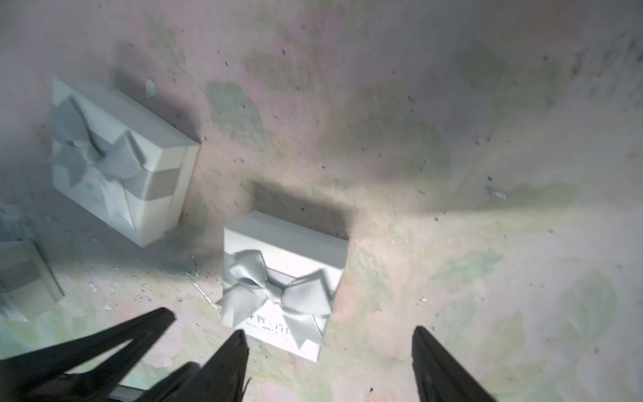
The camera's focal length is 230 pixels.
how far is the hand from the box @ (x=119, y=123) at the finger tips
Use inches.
Approximately 6.1 inches
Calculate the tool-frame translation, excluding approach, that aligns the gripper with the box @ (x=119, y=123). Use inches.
4.7 inches left, 2.8 inches up
